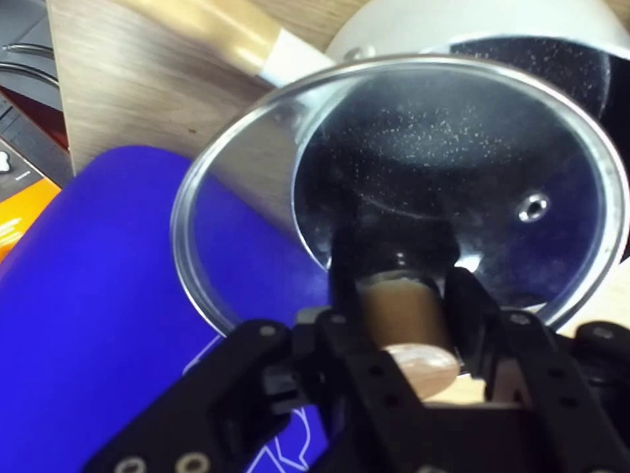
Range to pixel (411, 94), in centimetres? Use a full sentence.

Pixel (411, 94) appears at a camera distance of 13.7 cm.

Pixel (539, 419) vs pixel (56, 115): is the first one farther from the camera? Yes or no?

no

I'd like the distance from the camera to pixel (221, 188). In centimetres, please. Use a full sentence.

Judging by eye, pixel (221, 188) is 15.4 cm from the camera.

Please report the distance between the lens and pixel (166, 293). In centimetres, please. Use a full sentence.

Pixel (166, 293) appears at a camera distance of 23.2 cm.

